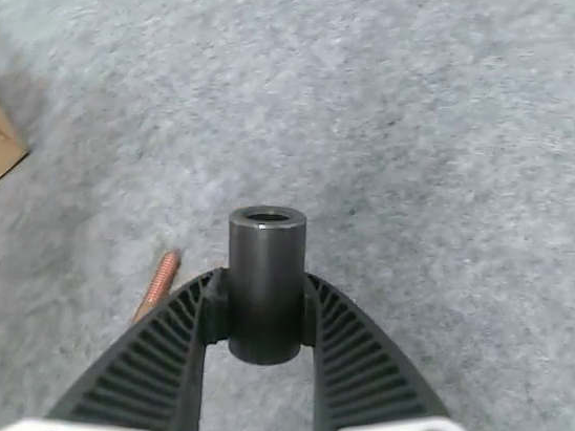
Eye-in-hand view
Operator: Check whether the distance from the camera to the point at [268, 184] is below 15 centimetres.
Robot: Nope.
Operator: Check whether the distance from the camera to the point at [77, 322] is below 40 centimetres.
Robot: Yep.
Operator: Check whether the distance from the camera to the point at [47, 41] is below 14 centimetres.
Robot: Nope.
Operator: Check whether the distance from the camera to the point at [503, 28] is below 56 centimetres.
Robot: Yep.
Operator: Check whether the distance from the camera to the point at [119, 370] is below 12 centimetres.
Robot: Yep.
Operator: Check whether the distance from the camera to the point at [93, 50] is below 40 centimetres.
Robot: Yep.
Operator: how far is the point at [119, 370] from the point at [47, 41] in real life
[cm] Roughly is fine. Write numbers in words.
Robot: Thirty-three centimetres.
